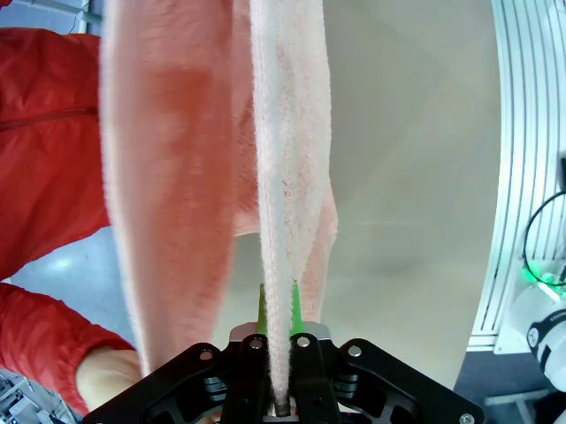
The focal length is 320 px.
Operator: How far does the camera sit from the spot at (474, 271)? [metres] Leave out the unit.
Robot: 0.446
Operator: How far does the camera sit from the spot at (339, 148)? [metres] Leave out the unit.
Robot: 0.456
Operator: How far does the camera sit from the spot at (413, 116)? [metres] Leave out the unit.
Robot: 0.417
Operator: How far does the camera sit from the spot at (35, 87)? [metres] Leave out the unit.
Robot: 0.326
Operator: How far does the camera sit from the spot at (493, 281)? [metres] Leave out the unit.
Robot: 0.573
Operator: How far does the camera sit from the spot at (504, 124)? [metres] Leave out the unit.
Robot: 0.495
